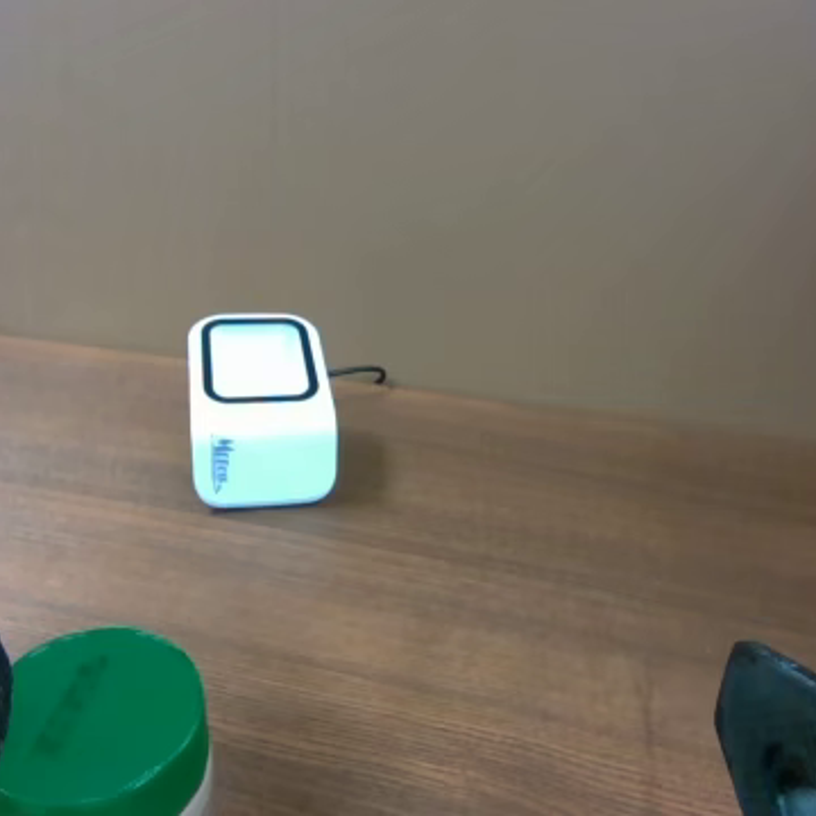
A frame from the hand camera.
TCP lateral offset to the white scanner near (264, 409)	left: 6.4 cm
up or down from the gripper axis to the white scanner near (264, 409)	down
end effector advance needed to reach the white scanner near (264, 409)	33.5 cm
